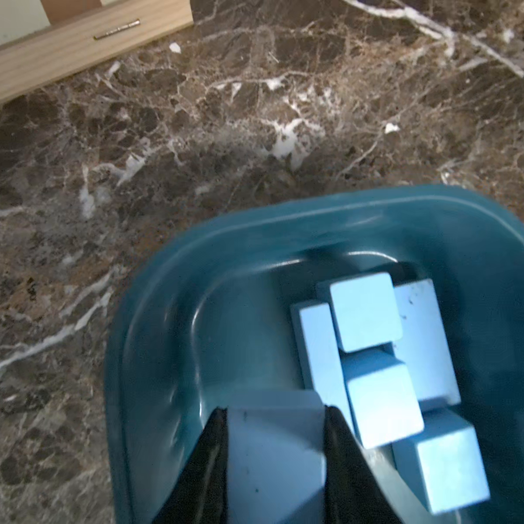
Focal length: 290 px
Q1. Width across the blue brick located at (361, 297), please. (Unit: m) Just the number.
A1. 0.030

Q2. camera to the narrow light blue block located at (437, 457) distance pls
(Unit: m) Just the number.
A2. 0.133

